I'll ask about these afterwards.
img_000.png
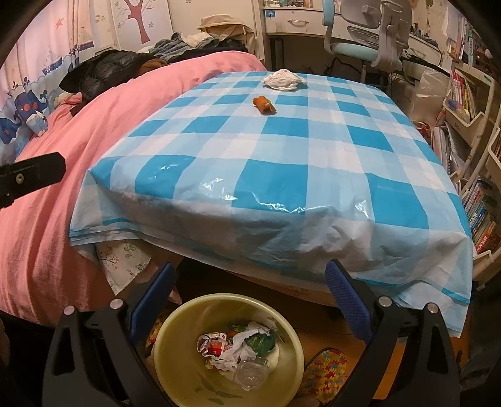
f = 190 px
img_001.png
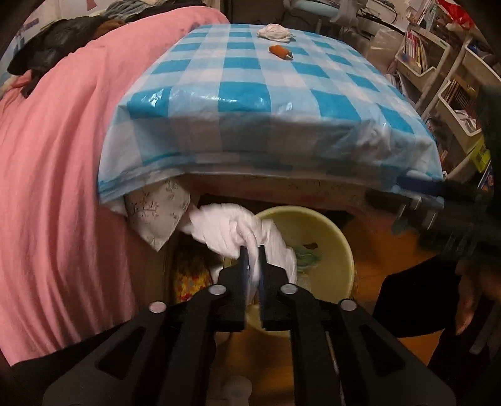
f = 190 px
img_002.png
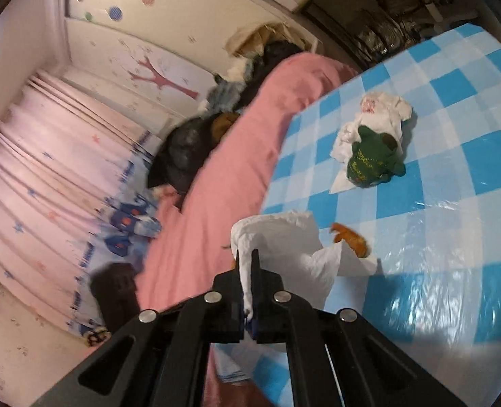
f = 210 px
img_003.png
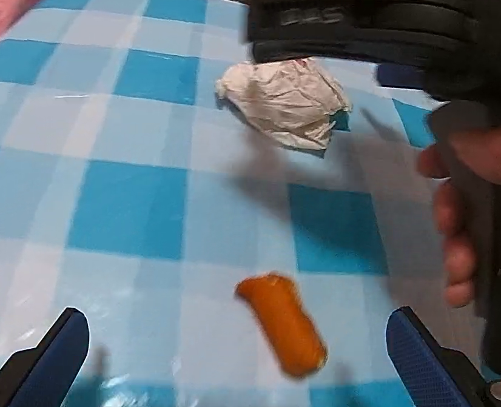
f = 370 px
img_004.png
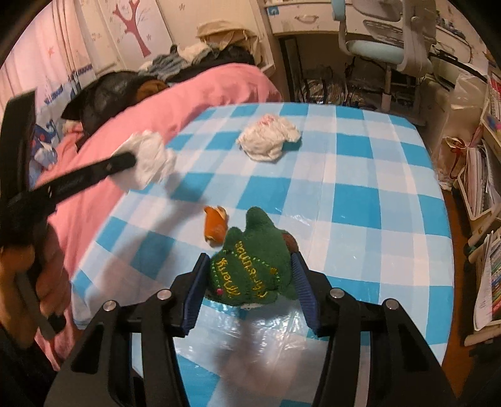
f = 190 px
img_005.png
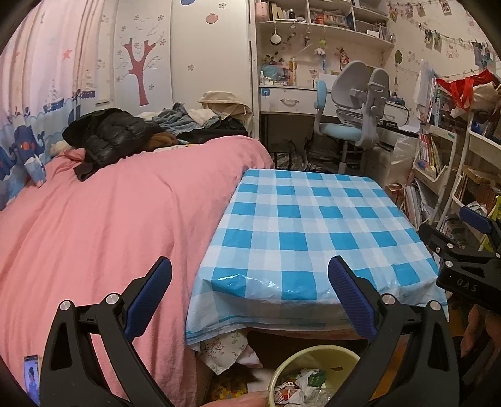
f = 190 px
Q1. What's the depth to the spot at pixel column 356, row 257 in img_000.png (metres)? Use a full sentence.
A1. In camera coordinates, the spot at pixel column 356, row 257 in img_000.png has a depth of 0.131 meters.

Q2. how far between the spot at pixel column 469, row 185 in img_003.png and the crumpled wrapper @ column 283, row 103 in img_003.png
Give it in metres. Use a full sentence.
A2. The distance of the spot at pixel column 469, row 185 in img_003.png from the crumpled wrapper @ column 283, row 103 in img_003.png is about 0.129 meters.

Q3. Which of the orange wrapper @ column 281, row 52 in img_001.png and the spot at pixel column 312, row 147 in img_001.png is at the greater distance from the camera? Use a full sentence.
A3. Of the orange wrapper @ column 281, row 52 in img_001.png and the spot at pixel column 312, row 147 in img_001.png, the one sitting further away is the orange wrapper @ column 281, row 52 in img_001.png.

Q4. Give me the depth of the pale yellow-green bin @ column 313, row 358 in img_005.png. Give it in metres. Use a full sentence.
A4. The distance from the camera to the pale yellow-green bin @ column 313, row 358 in img_005.png comes out to 0.344 meters.

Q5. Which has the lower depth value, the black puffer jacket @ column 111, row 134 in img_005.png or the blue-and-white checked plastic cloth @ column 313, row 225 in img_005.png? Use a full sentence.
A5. Weighing the black puffer jacket @ column 111, row 134 in img_005.png against the blue-and-white checked plastic cloth @ column 313, row 225 in img_005.png for camera distance, the nearer is the blue-and-white checked plastic cloth.

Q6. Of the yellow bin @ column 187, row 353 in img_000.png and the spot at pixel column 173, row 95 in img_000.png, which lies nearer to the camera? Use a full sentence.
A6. Of the yellow bin @ column 187, row 353 in img_000.png and the spot at pixel column 173, row 95 in img_000.png, nearest the camera position is the yellow bin @ column 187, row 353 in img_000.png.

